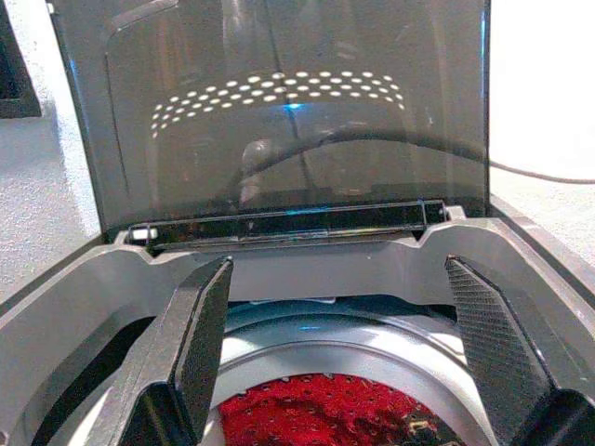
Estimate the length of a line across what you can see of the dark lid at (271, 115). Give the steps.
Physical size ≈ 40.8 cm
Edge pixels: (80, 115), (485, 115)
Size in pixels = 485 - 80 = 405 px
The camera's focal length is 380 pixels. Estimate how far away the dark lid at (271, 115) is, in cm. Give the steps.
Depth = focal length · physical size / size in pixels = 380 · 40.8 / 405 = 38.3 cm
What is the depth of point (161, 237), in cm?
41.3
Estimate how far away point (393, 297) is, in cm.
40.7
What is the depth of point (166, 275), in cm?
40.0
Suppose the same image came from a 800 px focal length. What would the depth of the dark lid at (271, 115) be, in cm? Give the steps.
Depth = focal length · physical size / size in pixels = 800 · 40.8 / 405 = 80.6 cm
